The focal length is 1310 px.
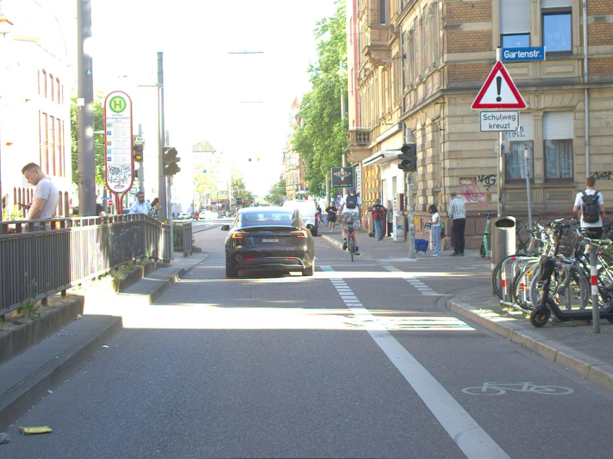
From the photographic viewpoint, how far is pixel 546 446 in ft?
27.4

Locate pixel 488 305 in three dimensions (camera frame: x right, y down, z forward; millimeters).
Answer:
(2638, 1090, 19022)

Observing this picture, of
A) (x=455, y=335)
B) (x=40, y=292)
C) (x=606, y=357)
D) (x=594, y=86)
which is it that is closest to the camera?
(x=606, y=357)

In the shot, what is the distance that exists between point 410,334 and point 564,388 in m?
4.87

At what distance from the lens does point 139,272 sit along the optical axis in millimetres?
21736

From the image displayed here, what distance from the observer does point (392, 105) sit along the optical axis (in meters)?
62.2

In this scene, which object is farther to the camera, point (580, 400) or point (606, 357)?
point (606, 357)

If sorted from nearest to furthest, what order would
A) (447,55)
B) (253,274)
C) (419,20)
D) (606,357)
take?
(606,357), (253,274), (447,55), (419,20)

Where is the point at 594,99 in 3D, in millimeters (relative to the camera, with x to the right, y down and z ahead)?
(8288, -3717, 37798)

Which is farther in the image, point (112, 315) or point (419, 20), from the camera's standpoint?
point (419, 20)

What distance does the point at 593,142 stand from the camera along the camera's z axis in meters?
37.8

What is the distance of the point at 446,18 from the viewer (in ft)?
136

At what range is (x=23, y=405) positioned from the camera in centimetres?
937

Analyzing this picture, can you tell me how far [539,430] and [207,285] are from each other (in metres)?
16.0

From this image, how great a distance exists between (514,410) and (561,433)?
0.99 m

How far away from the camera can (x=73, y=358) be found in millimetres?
12127

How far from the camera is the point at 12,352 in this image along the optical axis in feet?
37.0

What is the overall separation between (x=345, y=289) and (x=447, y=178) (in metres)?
19.9

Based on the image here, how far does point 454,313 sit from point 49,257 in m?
6.84

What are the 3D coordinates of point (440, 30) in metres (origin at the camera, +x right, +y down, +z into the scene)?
(4.35, -6.39, 42.52)

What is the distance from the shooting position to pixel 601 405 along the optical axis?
9.94 metres

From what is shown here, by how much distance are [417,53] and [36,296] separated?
37.5m
